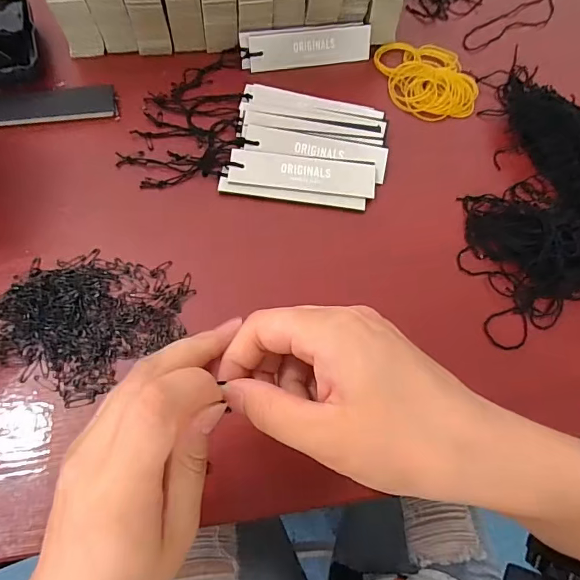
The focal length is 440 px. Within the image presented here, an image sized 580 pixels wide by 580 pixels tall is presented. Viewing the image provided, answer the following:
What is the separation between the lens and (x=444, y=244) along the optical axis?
1.204 ft

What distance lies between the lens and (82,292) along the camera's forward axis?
1.050 feet

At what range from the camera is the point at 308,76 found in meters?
0.443

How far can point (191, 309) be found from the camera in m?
0.326

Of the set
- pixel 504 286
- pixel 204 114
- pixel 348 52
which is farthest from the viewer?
pixel 348 52

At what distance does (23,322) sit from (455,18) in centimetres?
54.6

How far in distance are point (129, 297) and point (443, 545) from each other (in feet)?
1.349

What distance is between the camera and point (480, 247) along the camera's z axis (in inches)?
14.37

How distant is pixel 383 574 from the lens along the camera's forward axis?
43.4 centimetres

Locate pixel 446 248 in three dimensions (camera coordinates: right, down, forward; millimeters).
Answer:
(131, -34, 365)

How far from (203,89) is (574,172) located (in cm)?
34.8

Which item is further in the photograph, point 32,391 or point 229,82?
point 229,82

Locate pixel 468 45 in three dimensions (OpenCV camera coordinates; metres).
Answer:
(0.199, -0.273, 0.486)

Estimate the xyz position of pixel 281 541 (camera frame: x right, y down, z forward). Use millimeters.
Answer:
(-10, 298, 518)

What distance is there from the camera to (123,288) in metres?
0.329

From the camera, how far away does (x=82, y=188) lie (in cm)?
36.9

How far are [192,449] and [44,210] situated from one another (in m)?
0.272

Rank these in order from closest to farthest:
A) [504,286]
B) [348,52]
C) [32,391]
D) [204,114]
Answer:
[32,391] → [504,286] → [204,114] → [348,52]

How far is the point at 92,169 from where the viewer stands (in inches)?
14.82

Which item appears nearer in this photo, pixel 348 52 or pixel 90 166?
pixel 90 166

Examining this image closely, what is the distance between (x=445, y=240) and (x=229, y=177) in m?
0.191

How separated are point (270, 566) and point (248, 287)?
32.4 cm

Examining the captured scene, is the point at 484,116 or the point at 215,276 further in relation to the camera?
the point at 484,116
